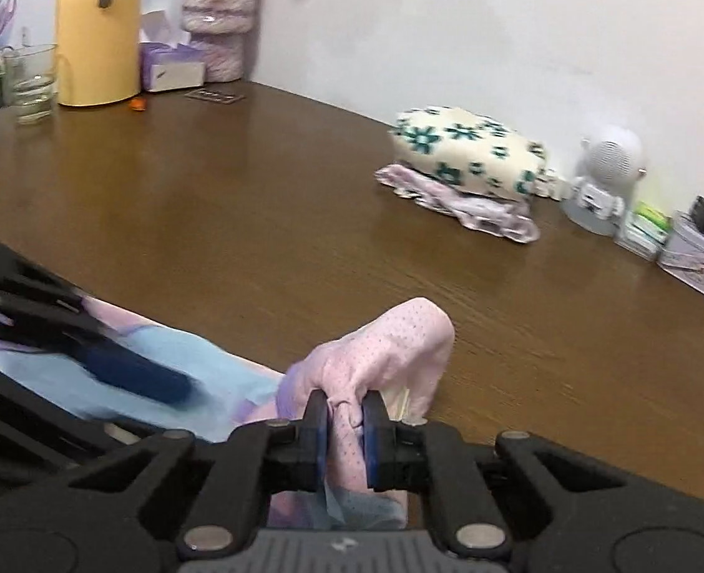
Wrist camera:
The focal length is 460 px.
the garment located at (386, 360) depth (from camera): 15.5 centimeters
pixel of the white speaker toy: (607, 179)
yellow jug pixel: (98, 17)
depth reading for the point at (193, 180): 44.0 centimeters
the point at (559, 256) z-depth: 44.6 centimeters
